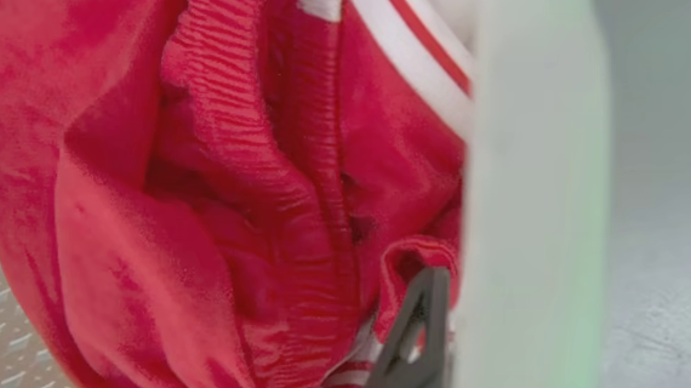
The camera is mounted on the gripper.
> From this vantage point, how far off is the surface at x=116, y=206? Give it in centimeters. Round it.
I'd say 17 centimeters.
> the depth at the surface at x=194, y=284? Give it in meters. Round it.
Close to 0.18 meters.
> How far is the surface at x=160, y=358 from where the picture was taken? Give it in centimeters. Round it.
I'd say 19 centimeters.
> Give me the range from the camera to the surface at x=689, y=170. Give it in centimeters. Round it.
21 centimeters from the camera.
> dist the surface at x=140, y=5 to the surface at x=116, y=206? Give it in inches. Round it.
Looks like 2 inches.
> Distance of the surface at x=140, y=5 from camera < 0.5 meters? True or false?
true
